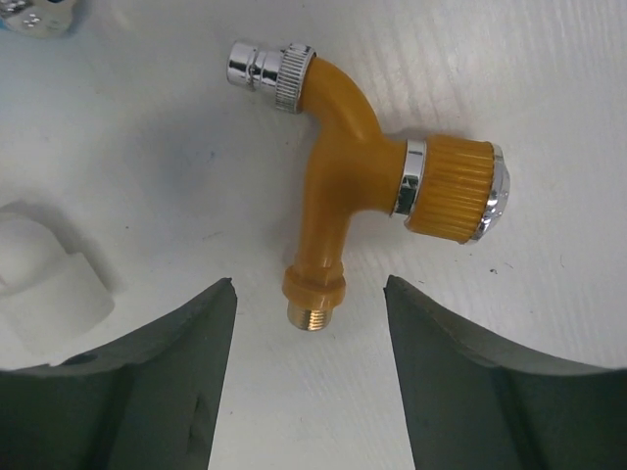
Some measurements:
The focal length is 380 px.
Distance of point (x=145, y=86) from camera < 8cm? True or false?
False
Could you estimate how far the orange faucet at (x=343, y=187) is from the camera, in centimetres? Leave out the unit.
13.9
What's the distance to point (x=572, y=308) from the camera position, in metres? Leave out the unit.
0.186
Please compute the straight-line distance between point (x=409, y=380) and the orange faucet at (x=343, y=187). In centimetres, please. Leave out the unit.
6.9
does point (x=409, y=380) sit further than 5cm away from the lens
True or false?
True
